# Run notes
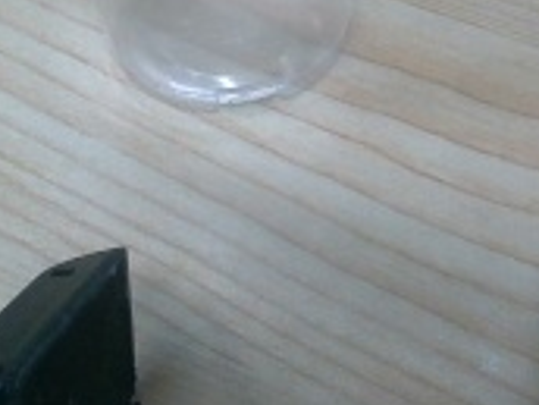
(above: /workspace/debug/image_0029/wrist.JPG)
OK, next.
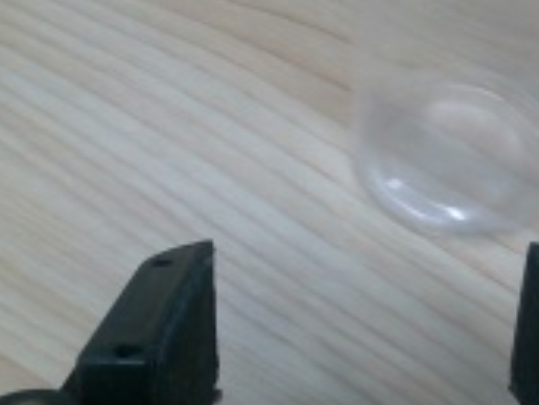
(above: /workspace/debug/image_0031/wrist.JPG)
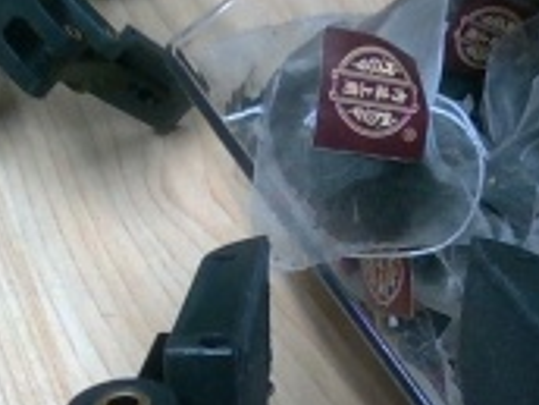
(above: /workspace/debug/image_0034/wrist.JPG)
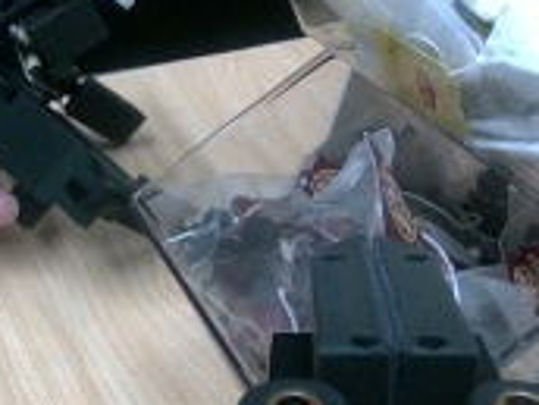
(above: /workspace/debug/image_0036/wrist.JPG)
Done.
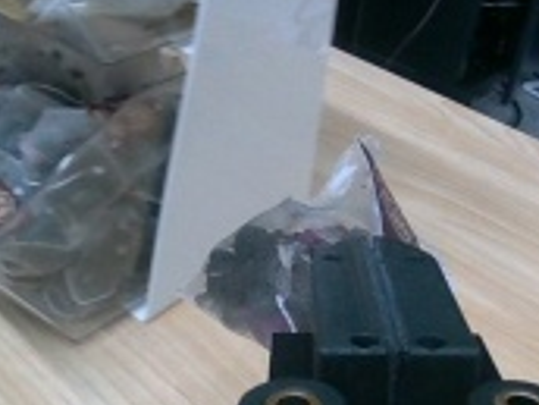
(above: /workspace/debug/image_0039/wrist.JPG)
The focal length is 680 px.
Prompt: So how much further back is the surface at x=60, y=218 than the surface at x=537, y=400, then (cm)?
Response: ~20.4 centimeters

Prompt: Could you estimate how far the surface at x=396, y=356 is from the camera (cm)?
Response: ~8.0 centimeters

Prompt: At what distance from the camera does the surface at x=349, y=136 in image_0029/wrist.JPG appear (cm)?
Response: ~13.0 centimeters

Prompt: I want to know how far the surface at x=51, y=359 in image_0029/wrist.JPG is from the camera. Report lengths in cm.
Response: ~6.8 centimeters

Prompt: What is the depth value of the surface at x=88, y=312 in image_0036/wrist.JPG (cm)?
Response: ~30.2 centimeters

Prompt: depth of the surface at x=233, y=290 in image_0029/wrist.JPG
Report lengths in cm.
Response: ~11.3 centimeters

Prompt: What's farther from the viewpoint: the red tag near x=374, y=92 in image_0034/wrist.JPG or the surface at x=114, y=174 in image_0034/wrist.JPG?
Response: The surface at x=114, y=174 in image_0034/wrist.JPG

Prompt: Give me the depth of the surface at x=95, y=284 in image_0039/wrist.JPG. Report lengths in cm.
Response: ~30.3 centimeters

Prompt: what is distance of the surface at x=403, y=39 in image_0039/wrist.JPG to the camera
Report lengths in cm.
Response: ~169.3 centimeters

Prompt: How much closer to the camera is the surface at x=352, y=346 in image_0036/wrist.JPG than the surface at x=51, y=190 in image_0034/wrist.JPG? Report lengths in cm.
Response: 14.4 centimeters

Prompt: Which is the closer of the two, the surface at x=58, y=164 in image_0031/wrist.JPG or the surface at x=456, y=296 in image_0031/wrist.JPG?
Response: The surface at x=456, y=296 in image_0031/wrist.JPG

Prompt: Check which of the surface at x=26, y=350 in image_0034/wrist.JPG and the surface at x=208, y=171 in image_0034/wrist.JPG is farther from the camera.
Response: The surface at x=208, y=171 in image_0034/wrist.JPG

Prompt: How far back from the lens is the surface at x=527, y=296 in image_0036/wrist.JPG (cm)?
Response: ~17.3 centimeters

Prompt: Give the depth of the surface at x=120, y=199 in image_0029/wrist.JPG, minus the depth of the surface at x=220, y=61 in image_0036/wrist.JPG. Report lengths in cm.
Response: -36.6 centimeters

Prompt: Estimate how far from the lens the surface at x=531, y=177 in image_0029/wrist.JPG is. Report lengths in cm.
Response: ~12.3 centimeters

